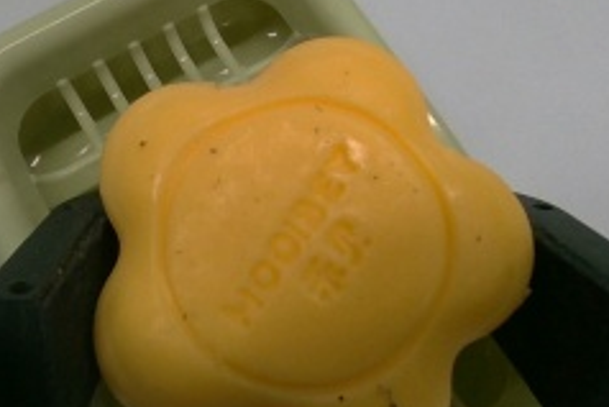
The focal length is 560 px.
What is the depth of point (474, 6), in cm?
14.9
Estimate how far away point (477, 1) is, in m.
0.150
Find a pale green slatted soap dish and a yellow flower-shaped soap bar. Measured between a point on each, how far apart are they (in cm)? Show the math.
Pale green slatted soap dish: at (193, 19), depth ≈ 12.4 cm
Yellow flower-shaped soap bar: at (326, 239), depth ≈ 6.6 cm
Gap in the image plane ≈ 4.9 cm
Depth gap = 12.4 − 6.6 = 5.8 cm
Total distance = √(gap in the image plane² + depth gap²) = √(4.9² + 5.8²) = 7.6 cm
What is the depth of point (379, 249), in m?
0.066
